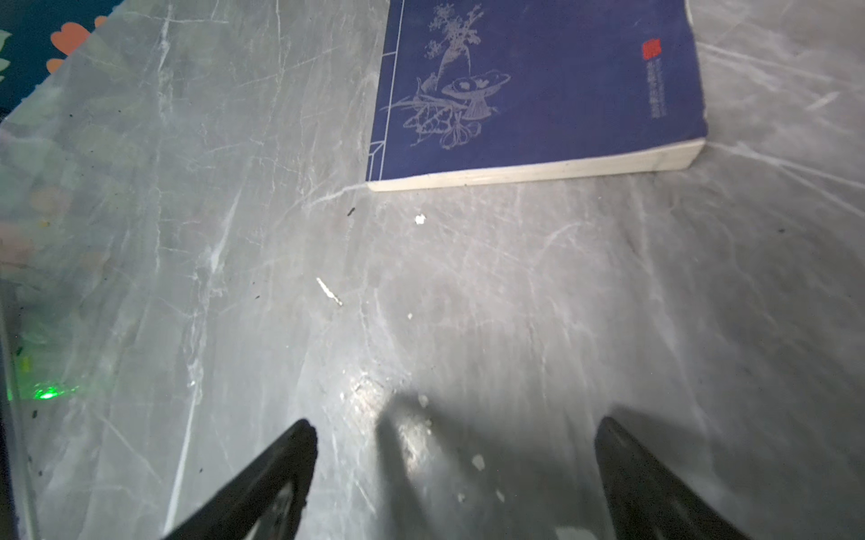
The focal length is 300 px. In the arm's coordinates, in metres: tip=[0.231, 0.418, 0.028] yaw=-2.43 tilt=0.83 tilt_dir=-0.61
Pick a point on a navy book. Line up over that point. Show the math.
Navy book: at (524, 91)
Spot straight below the gripper: (460, 425)
Error right in the image ~ 0.032 m
Error up in the image ~ 0.121 m
Image right, in the arm's axes = (cos(yaw), sin(yaw)) = (cos(-2.43), sin(-2.43)) = (-0.757, -0.653)
Image up, in the arm's axes = (-sin(yaw), cos(yaw)) = (0.653, -0.757)
Move = error right * image right + error up * image up = 0.032 * (-0.757, -0.653) + 0.121 * (0.653, -0.757) = (0.055, -0.112) m
New position = tip + move = (0.231, 0.418) + (0.055, -0.112) = (0.286, 0.306) m
Length of the move = sqrt(0.055**2 + (-0.112)**2) = 0.125 m
Lined up already (within 0.02 m)? 0.125 >= 0.02, so no
